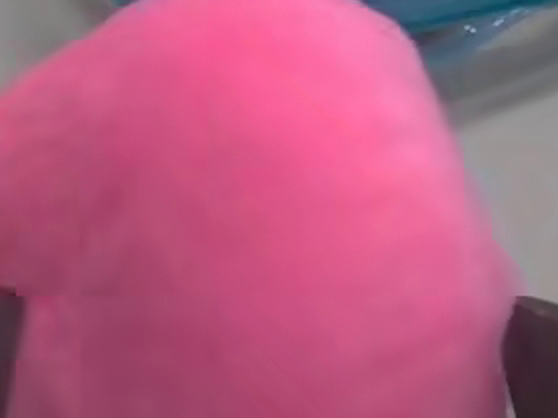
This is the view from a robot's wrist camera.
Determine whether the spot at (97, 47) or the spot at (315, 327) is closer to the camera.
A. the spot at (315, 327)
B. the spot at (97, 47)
A
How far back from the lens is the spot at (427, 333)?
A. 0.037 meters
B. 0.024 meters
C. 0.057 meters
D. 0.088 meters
D
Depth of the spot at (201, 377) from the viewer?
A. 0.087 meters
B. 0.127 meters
A
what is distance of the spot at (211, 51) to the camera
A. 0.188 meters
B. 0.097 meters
B
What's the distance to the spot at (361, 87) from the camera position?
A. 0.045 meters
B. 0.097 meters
B
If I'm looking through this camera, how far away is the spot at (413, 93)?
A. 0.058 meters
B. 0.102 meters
B
